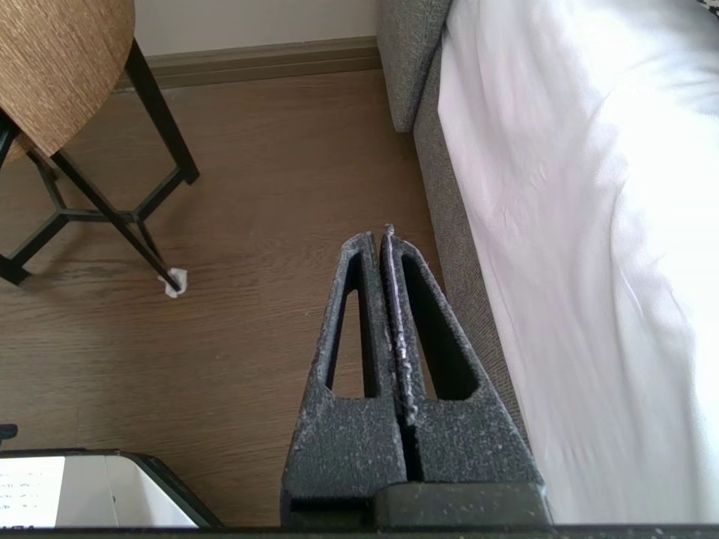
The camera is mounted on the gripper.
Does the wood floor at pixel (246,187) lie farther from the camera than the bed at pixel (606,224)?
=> yes
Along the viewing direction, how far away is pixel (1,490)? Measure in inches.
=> 18.2
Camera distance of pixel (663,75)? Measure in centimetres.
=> 30.4
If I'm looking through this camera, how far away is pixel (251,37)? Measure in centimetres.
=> 94.4
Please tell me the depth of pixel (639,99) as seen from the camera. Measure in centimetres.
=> 30.7
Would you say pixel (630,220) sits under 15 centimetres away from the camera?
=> no
